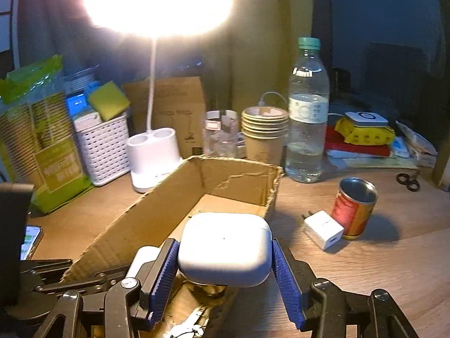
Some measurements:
- Which border of the image, left or right, is nearer to the white charger plug?
= right
- If something struck the white basket located at (104, 147) on its left as seen in the photo, would the white basket located at (104, 147) move toward the middle or the edge of the frame?
= the middle
